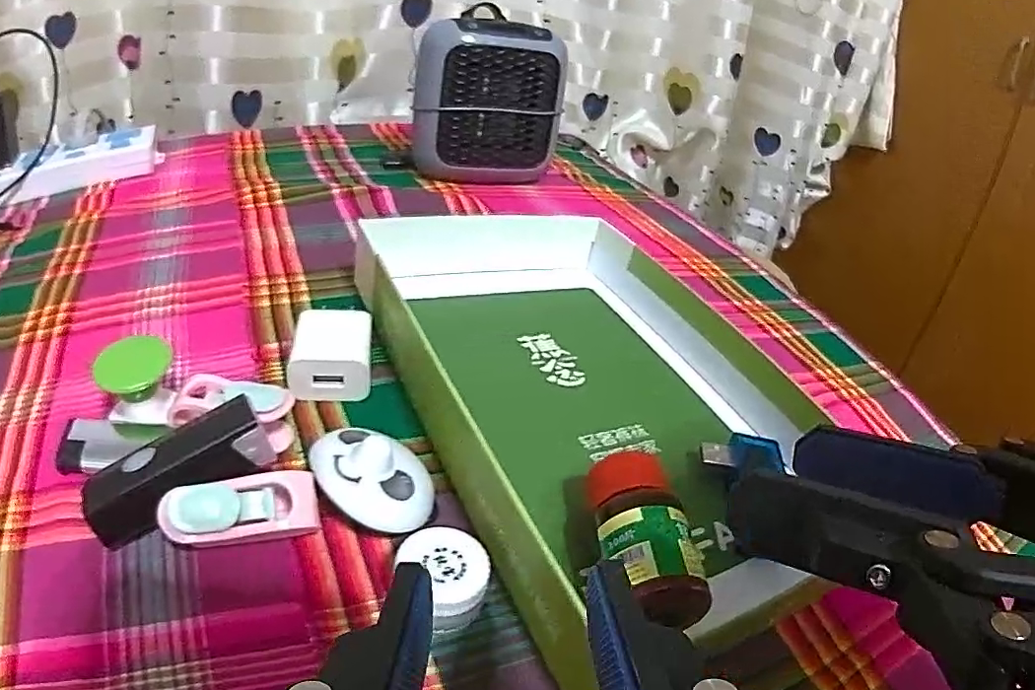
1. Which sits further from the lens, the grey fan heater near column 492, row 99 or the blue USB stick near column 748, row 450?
grey fan heater
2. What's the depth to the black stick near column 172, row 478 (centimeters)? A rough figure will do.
16
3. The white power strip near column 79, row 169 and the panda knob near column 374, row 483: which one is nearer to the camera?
panda knob
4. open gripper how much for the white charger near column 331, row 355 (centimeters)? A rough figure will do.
3
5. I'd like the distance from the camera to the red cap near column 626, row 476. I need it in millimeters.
190
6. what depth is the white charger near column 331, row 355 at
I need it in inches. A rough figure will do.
9
